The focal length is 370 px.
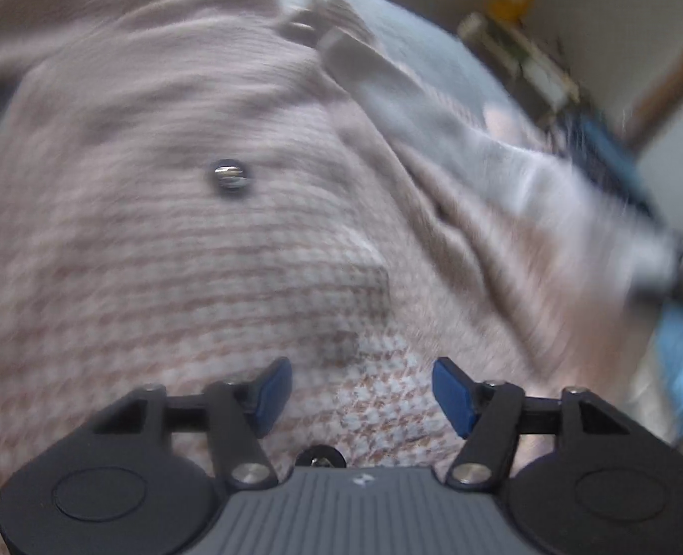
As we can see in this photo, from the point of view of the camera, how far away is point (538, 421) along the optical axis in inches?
3.61

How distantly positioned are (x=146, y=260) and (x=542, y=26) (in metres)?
2.64

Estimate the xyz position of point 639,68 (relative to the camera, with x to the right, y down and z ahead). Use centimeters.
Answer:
(164.6, -118.1, 133.0)

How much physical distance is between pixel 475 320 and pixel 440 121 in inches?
9.31

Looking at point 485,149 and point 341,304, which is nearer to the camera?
point 341,304

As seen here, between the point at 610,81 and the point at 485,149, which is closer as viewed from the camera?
the point at 485,149

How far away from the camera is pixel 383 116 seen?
15.09 inches

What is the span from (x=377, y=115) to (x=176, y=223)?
0.27 meters

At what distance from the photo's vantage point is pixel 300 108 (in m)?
0.33

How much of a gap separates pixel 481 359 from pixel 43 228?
0.32m

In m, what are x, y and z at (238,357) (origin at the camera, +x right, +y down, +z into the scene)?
(-0.054, 0.042, 0.187)

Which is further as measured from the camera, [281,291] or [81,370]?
[281,291]

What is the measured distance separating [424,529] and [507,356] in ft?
0.95

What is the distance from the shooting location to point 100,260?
0.567 ft

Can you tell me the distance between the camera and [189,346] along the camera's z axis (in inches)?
7.00

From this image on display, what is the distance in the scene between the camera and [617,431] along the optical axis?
0.227 feet

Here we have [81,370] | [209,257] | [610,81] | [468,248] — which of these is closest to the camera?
[81,370]

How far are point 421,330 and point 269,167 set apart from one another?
0.17 meters

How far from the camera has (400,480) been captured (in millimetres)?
64

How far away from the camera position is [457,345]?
28.2cm

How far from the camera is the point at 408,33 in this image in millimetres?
783

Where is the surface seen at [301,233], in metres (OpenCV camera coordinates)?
(-0.027, -0.030, 0.247)

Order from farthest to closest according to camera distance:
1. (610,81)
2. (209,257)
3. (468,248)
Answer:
1. (610,81)
2. (468,248)
3. (209,257)
